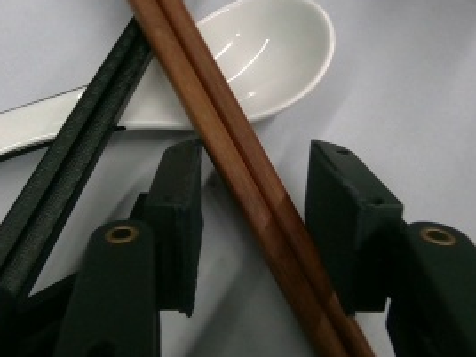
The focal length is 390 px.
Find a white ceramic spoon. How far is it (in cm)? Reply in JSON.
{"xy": [267, 34], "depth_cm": 12.3}
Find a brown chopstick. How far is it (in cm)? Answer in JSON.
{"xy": [233, 146], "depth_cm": 9.1}
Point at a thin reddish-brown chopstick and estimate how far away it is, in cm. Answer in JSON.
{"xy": [281, 205], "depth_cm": 8.8}
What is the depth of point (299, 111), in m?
0.129
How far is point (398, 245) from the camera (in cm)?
6.7
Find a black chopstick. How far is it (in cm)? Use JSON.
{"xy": [9, 267], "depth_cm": 7.1}
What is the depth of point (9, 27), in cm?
13.6
